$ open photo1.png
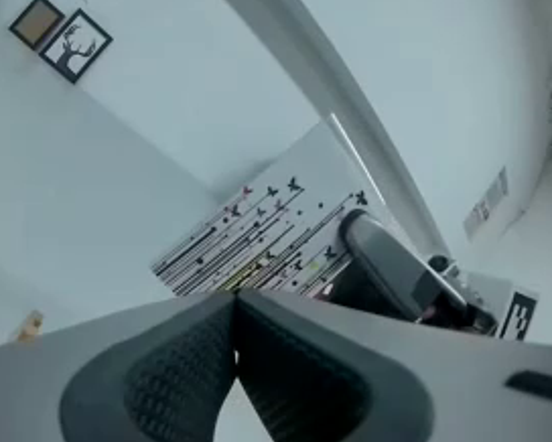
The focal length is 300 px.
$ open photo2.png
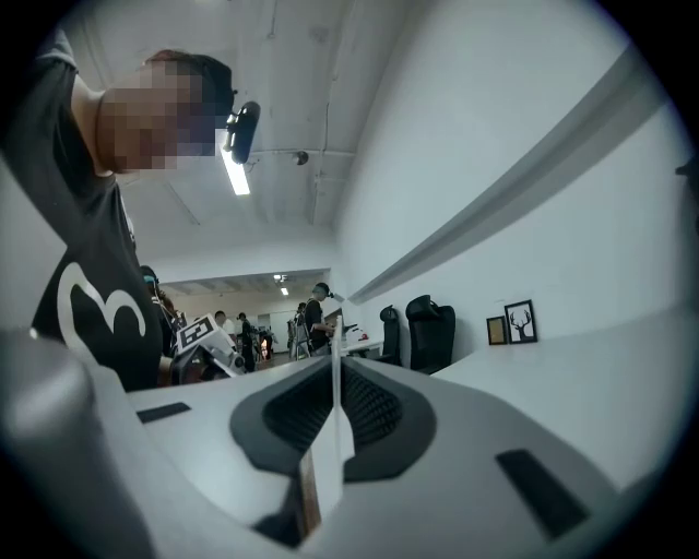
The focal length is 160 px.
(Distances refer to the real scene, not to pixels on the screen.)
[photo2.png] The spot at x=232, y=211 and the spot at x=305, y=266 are 168.7 cm apart.
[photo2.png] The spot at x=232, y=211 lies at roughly 249.5 cm from the camera.
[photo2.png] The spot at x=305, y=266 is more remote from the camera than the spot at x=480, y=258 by 207.9 cm.
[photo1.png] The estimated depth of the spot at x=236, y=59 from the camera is 96.6 cm.
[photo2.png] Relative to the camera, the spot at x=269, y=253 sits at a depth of 273.2 cm.
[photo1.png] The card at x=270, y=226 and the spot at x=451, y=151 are 174.7 cm apart.
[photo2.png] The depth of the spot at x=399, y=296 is 157.0 cm.
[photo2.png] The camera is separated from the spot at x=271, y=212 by 265.8 cm.
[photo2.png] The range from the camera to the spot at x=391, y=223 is 133.6 cm.
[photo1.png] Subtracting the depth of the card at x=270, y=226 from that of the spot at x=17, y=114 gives 22.2 cm.
